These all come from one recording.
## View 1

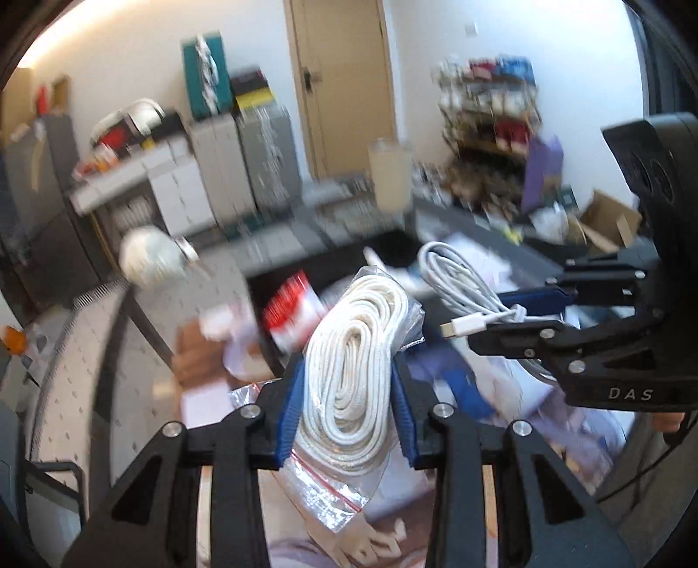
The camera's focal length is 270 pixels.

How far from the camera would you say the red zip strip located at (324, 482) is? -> approx. 9.6 cm
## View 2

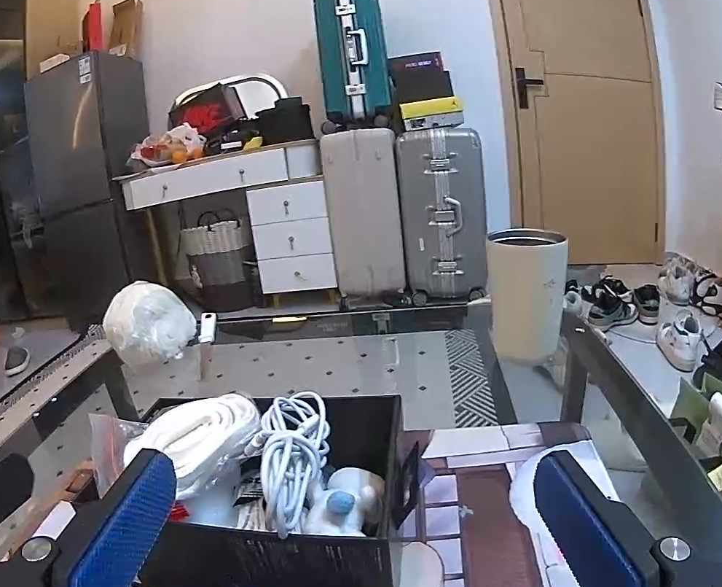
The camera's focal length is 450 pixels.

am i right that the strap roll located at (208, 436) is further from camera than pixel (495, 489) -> no
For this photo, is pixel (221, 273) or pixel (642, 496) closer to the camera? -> pixel (642, 496)
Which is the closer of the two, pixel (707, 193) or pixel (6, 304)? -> pixel (707, 193)
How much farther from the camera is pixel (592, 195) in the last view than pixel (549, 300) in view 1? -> 197.7 cm
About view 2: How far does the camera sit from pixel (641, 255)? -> approx. 216.9 cm
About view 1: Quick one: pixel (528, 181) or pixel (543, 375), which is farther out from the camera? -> pixel (528, 181)
